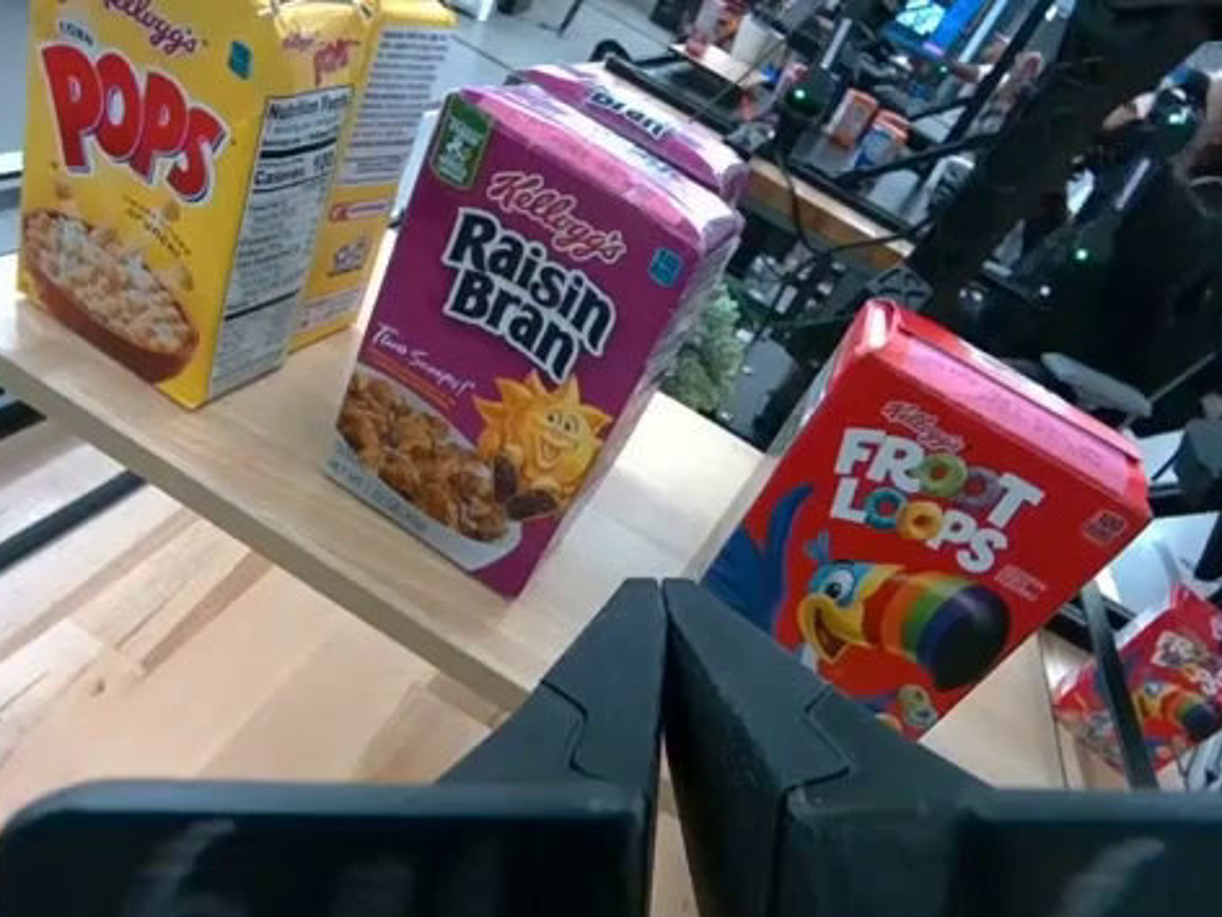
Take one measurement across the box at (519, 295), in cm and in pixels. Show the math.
True size ~ 12.5 cm
Edge pixels: (387, 515), (615, 138)
Size in pixels = sqrt((615 - 387)**2 + (515 - 138)**2) = 441 px
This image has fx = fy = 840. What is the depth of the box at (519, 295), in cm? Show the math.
Depth = focal length * true size / size in pixels = 840 * 12.5 / 441 = 23.8 cm
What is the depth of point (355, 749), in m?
0.360
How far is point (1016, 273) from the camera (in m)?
1.744
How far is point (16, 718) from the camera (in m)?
0.311
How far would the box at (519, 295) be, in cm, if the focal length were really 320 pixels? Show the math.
Depth = focal length * true size / size in pixels = 320 * 12.5 / 441 = 9.1 cm
